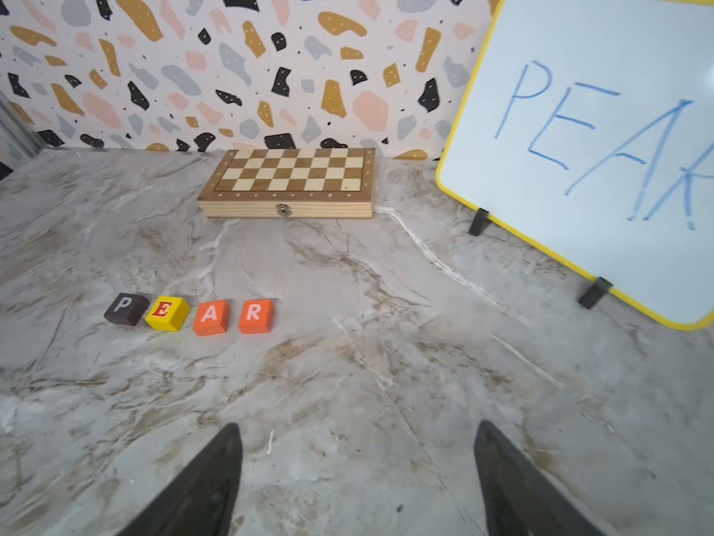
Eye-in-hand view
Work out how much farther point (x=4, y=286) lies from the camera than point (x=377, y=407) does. 11.4 cm
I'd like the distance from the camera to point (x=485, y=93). 34.3 cm
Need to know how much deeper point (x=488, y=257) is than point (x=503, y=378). 8.5 cm
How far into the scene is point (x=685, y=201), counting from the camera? 24.5 cm
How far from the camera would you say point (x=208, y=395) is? 27.8 cm
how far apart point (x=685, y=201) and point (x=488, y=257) 16.3 cm
